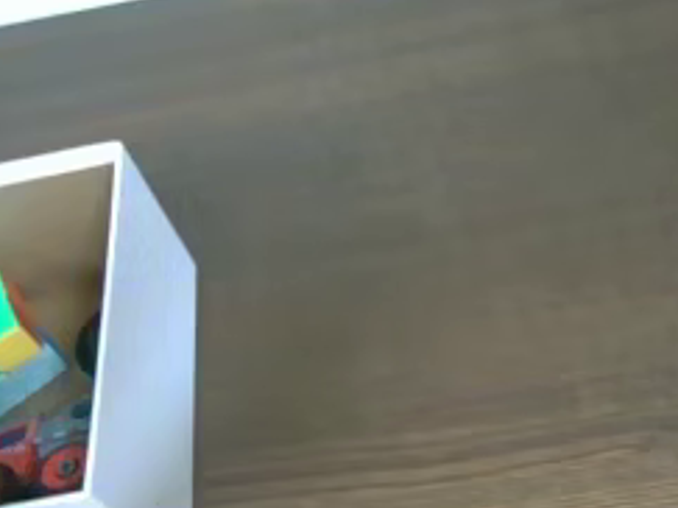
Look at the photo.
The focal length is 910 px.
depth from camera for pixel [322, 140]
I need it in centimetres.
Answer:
About 57.7 cm from the camera.
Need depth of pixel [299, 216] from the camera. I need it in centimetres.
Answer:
It's about 54.4 cm away.
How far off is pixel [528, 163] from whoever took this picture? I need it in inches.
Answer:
The depth is 20.7 in.
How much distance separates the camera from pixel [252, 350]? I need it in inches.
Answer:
About 19.4 in.
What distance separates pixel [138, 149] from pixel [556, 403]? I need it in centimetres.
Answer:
They're about 32.6 cm apart.
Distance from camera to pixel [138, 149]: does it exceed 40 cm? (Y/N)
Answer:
Y
